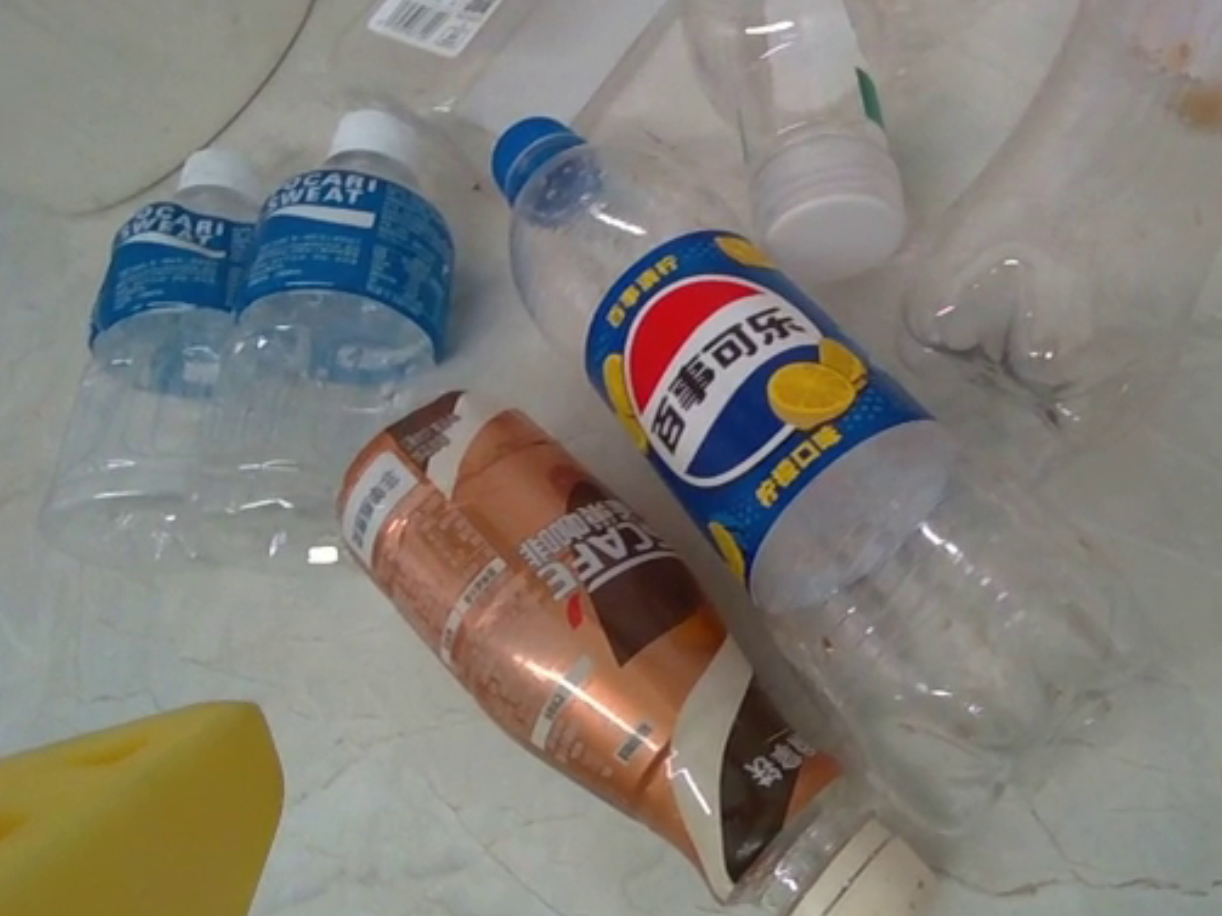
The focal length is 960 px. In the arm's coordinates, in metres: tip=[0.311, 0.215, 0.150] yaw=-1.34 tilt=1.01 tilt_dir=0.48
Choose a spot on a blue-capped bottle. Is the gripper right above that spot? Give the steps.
Blue-capped bottle: at (948, 613)
Spot straight below the gripper: (958, 824)
Offset right in the picture ≈ 0.007 m
Offset up in the picture ≈ 0.033 m
Picture right, in the arm's axes = (cos(yaw), sin(yaw)) = (cos(-1.34), sin(-1.34)) = (0.229, -0.973)
Picture up, in the arm's axes = (-sin(yaw), cos(yaw)) = (0.973, 0.229)
Move = offset right * picture right + offset up * picture up = 0.007 * (0.229, -0.973) + 0.033 * (0.973, 0.229) = (0.034, 0.001) m
Target = tip + move = (0.311, 0.215) + (0.034, 0.001) = (0.345, 0.216) m
Distance to move = sqrt(0.034^2 + 0.001^2) = 0.034 m
Lined up (within 0.02 m)? 0.034 >= 0.02, so no
